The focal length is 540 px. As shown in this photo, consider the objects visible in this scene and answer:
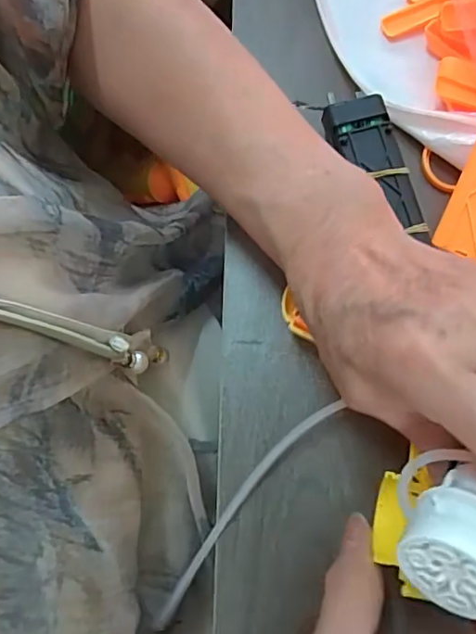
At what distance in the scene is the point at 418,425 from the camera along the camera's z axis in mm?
201

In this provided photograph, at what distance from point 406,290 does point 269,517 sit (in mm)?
135

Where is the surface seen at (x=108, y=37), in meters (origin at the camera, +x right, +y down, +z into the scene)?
(-0.055, -0.124, 0.235)

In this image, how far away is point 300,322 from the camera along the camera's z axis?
24.6 centimetres

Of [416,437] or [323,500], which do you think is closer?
[416,437]

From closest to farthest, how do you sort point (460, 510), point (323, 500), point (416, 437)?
point (460, 510) → point (416, 437) → point (323, 500)

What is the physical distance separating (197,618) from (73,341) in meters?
0.185

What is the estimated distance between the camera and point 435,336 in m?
0.164

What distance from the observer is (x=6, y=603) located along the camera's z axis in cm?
17.6

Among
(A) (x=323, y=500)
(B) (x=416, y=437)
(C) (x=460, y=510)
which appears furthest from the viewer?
(A) (x=323, y=500)

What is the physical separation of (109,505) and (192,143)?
6.01 inches

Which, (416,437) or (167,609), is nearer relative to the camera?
(416,437)

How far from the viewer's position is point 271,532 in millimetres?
259

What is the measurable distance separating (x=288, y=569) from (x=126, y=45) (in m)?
0.244

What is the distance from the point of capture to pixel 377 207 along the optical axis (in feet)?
0.699

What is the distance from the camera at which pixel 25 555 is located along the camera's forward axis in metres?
0.180

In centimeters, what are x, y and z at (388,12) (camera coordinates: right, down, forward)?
(9.1, -18.2, 29.9)

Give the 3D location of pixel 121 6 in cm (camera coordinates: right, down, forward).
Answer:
(-4.9, -13.7, 23.1)

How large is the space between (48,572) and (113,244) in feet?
0.385

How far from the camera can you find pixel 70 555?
0.186m

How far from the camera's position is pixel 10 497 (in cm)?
17.0

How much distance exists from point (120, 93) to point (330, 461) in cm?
19.6

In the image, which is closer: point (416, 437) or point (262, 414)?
point (416, 437)
